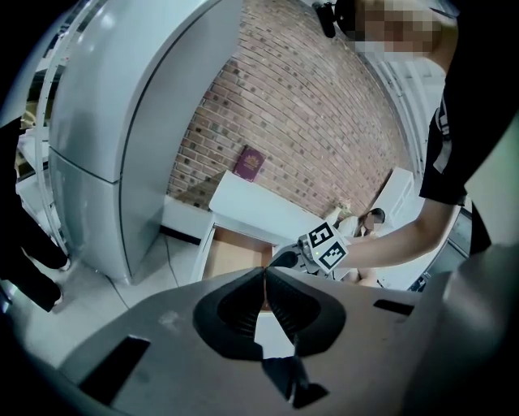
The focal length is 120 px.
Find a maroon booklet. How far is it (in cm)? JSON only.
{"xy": [247, 166], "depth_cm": 85.1}
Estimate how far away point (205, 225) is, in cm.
101.8
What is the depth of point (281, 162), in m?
0.937
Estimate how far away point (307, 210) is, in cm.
122.6
